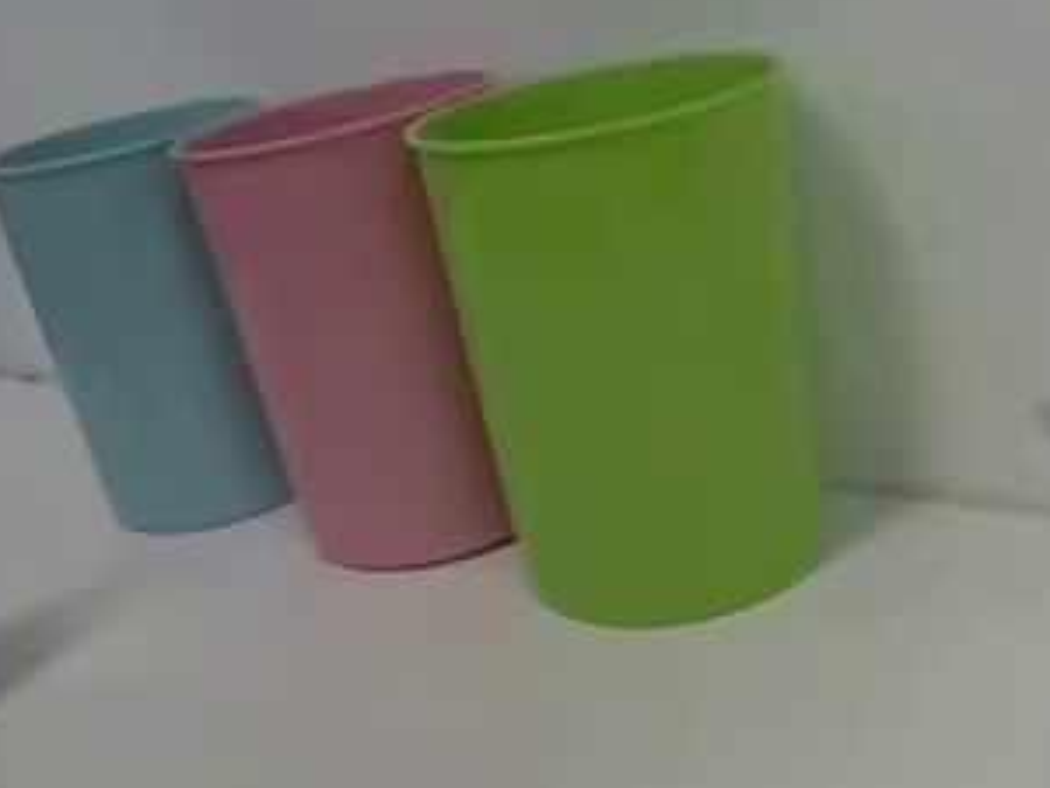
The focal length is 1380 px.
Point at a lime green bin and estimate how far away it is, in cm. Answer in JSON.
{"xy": [635, 341], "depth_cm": 53.1}
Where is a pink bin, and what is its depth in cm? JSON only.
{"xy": [351, 320], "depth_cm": 62.3}
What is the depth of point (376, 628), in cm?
63.5
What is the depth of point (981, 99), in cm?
54.2
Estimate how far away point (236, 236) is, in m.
0.620
